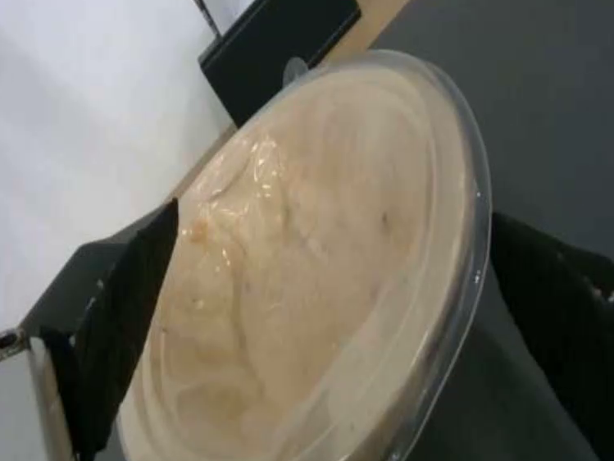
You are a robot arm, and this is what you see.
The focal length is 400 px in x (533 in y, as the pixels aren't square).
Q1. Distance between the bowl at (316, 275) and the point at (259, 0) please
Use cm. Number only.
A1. 37.1

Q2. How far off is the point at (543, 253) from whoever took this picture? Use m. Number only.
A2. 0.098

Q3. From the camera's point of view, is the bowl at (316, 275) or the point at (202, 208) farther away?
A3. point at (202, 208)

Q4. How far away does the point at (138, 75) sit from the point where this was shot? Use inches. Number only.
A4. 23.3

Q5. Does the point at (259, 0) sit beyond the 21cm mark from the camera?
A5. Yep.

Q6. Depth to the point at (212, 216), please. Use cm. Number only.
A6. 23.7

